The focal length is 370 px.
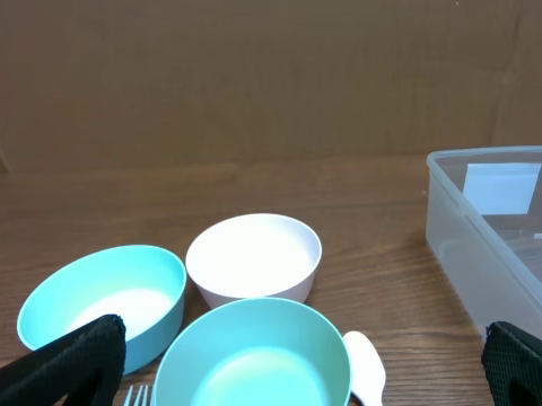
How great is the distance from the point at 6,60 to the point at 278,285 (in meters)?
0.507

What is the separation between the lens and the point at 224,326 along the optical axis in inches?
10.67

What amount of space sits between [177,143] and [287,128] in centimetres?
17.8

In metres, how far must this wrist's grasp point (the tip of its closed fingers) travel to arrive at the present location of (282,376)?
0.194

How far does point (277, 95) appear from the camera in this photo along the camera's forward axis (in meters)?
0.564

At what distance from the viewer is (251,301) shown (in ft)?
0.890

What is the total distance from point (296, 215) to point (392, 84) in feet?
0.881

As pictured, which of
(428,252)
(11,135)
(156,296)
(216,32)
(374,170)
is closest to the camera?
(156,296)

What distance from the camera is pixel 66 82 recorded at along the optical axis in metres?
0.562

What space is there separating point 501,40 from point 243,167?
44.3 centimetres

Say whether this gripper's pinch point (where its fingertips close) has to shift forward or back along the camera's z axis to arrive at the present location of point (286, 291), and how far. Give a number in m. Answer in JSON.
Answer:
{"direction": "forward", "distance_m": 0.198}

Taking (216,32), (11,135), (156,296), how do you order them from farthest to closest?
(11,135), (216,32), (156,296)

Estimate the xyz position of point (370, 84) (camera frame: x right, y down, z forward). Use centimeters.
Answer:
(15.4, -18.4, 55.2)

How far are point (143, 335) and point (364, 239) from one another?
0.248m

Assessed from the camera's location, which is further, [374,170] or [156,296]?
[374,170]

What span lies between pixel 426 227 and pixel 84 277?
1.114 feet

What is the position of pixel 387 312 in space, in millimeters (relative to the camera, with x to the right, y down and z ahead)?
(103, 97, 313)

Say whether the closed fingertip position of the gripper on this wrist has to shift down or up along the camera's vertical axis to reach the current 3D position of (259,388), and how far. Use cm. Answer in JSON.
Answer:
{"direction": "down", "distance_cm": 9.7}

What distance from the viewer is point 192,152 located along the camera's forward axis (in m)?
0.613

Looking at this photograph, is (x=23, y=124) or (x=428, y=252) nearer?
(x=428, y=252)

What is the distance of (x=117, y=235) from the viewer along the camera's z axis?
1.503 feet

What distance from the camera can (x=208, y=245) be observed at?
364 mm

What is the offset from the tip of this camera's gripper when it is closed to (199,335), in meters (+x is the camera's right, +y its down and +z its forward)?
(-0.058, 0.059, 0.166)

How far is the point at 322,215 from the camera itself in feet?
1.511

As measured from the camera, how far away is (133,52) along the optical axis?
1.765ft

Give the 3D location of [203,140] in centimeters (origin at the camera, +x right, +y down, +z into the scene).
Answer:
(-10.6, -10.1, 60.3)

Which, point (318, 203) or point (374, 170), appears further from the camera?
point (374, 170)
